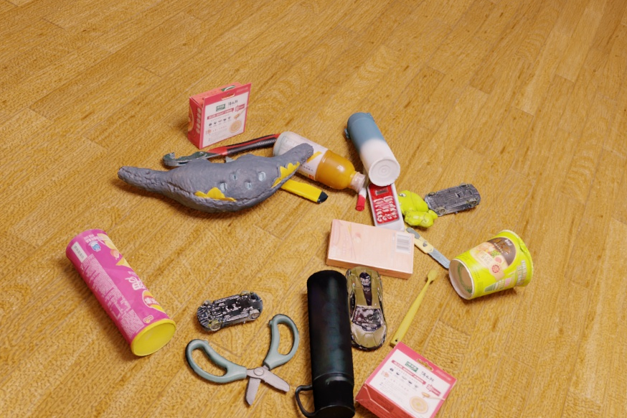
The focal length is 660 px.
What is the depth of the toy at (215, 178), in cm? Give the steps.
Edges: (118, 177), (313, 152)
Physical span across the view ≈ 35.4 cm
Span in the image = √((313 − 118)² + (177 − 152)²) = 197 px
Depth = focal length × physical span ÷ span in the image = 660 × 35.4 ÷ 197 = 118.6 cm
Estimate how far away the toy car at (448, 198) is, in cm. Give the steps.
Edges: (428, 207), (479, 193)
Physical span across the view ≈ 10.8 cm
Span in the image = √((479 − 428)² + (207 − 193)²) = 53 px
Depth = focal length × physical span ÷ span in the image = 660 × 10.8 ÷ 53 = 134.5 cm
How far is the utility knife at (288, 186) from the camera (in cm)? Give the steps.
Edges: (225, 158), (326, 199)
Physical span across the view ≈ 21.2 cm
Span in the image = √((326 − 225)² + (199 − 158)²) = 109 px
Depth = focal length × physical span ÷ span in the image = 660 × 21.2 ÷ 109 = 128.4 cm
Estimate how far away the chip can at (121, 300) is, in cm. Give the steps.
Edges: (79, 233), (160, 348)
Physical span across the view ≈ 21.3 cm
Span in the image = √((160 − 79)² + (348 − 233)²) = 141 px
Depth = focal length × physical span ÷ span in the image = 660 × 21.3 ÷ 141 = 99.7 cm
